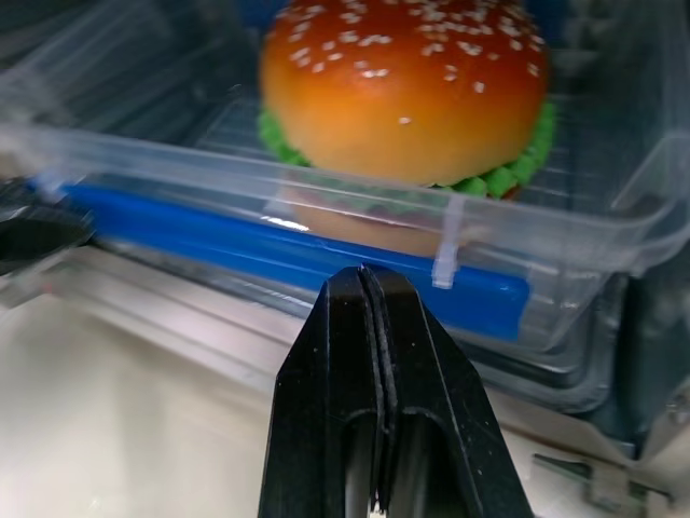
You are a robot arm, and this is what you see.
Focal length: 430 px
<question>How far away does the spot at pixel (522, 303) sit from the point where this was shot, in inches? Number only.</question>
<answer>4.5</answer>
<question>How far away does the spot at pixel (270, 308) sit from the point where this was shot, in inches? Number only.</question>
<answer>6.7</answer>
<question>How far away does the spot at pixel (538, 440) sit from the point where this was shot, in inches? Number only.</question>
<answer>5.0</answer>
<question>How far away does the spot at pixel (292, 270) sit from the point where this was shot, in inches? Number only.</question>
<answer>5.9</answer>
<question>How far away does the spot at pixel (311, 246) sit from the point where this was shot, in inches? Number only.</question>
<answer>5.5</answer>
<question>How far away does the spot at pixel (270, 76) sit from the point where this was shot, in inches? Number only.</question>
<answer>5.9</answer>
